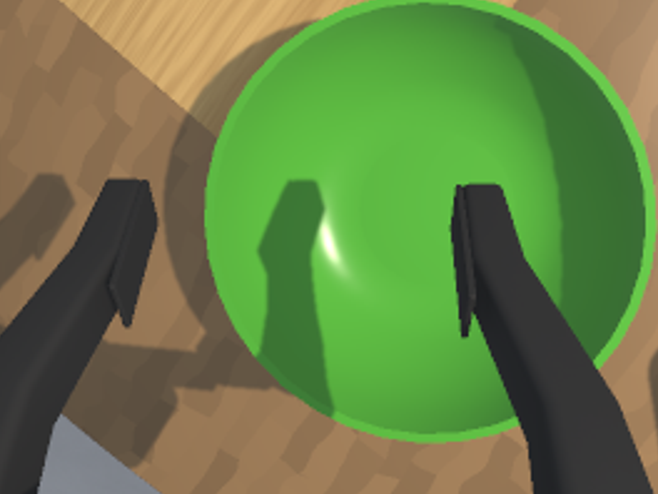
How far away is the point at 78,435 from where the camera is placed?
58.3cm

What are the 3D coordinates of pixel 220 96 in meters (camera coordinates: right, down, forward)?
(-0.039, -0.053, 0.255)

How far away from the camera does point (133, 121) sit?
265 millimetres

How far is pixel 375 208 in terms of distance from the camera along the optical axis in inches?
9.61

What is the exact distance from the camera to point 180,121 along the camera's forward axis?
261 mm

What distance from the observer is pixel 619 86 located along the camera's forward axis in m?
0.222

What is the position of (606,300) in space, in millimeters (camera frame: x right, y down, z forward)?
(81, 17, 205)

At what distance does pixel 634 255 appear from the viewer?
0.195 m

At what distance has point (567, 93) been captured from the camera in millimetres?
203

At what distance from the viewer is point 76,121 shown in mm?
272

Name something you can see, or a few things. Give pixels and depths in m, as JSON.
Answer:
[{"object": "bowl", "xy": [377, 203], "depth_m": 0.244}]
